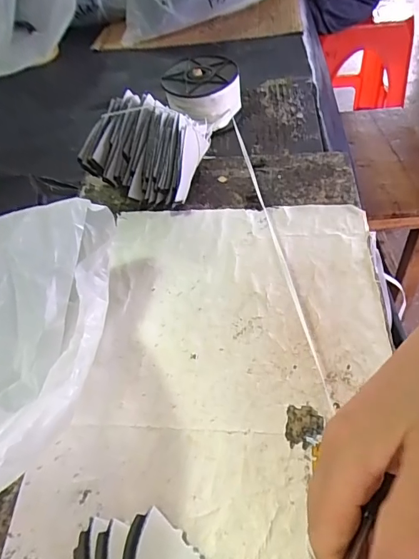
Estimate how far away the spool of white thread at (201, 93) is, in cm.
54.2
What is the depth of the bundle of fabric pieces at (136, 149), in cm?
45.6
